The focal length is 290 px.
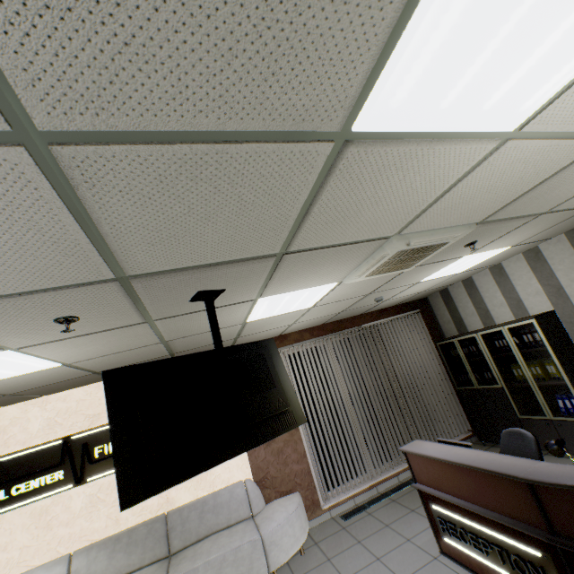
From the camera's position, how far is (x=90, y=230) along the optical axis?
4.01ft

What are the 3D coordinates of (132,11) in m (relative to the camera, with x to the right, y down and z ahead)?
(-0.33, -0.58, 0.60)

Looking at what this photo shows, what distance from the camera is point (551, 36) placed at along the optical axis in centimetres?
97

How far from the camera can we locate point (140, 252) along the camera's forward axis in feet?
4.84

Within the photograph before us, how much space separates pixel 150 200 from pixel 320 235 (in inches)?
43.3

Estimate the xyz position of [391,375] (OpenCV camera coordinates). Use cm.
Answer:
(234, 198, 643)

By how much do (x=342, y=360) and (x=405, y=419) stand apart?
177cm

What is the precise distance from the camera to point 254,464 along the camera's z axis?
196 inches

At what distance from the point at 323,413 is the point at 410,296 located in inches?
121

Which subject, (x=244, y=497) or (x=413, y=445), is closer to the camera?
(x=413, y=445)

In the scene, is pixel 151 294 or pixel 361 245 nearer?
pixel 151 294

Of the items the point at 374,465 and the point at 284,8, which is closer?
the point at 284,8

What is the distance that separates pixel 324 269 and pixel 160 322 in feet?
5.29

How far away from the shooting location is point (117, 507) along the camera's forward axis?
434 centimetres

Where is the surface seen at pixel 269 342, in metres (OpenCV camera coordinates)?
(-0.18, 0.56, 2.91)

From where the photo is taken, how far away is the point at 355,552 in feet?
12.9

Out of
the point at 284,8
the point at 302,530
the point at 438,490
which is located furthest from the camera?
the point at 302,530

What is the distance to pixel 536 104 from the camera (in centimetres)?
129

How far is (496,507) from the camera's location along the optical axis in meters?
2.64

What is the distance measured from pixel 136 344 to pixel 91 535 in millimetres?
3296

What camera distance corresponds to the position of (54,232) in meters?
1.16

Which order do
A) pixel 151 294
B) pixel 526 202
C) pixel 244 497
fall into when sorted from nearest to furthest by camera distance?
pixel 151 294 < pixel 526 202 < pixel 244 497

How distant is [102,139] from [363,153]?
3.24ft
